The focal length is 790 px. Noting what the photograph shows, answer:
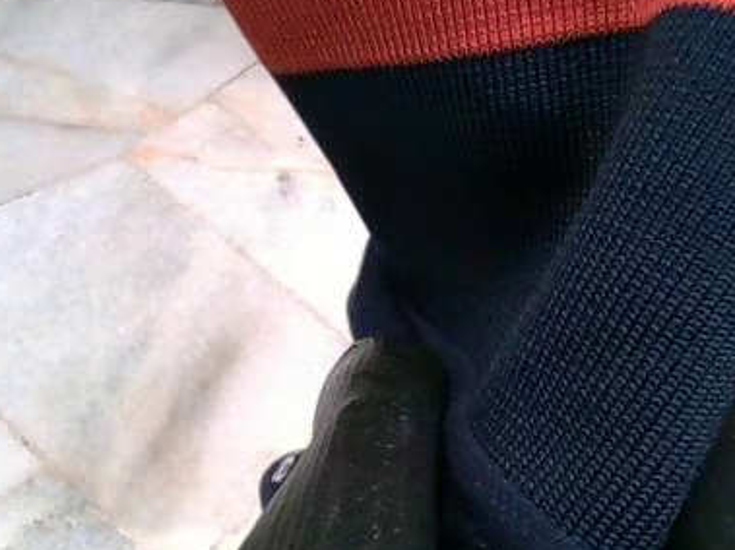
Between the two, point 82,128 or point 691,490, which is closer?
point 691,490

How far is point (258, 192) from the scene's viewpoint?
989 millimetres

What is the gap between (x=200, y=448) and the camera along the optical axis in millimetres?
828

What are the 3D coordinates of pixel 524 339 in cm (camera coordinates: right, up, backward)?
(1.3, -0.5, -6.4)

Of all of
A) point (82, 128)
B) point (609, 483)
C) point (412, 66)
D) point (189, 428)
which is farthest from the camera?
point (82, 128)

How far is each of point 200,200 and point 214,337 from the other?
0.184 meters

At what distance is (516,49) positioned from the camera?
0.077 m

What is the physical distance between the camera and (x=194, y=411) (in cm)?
84.7

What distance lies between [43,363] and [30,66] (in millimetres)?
412

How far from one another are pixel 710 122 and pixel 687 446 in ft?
0.084

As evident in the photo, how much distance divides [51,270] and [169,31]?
379mm

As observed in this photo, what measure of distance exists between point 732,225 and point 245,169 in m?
0.971

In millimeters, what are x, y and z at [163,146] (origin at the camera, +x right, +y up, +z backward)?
(-246, 156, -1013)

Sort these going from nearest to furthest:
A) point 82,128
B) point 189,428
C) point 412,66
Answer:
1. point 412,66
2. point 189,428
3. point 82,128

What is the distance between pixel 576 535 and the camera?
0.059 meters

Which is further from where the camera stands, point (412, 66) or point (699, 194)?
point (412, 66)

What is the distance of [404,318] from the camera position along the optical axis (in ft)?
0.343

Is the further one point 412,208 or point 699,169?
point 412,208

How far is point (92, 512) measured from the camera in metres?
0.787

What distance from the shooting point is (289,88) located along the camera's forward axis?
91 millimetres

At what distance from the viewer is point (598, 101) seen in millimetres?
76

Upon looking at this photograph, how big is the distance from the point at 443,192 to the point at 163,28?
43.41 inches

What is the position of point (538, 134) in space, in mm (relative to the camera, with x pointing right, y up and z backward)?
(18, 14, -80)
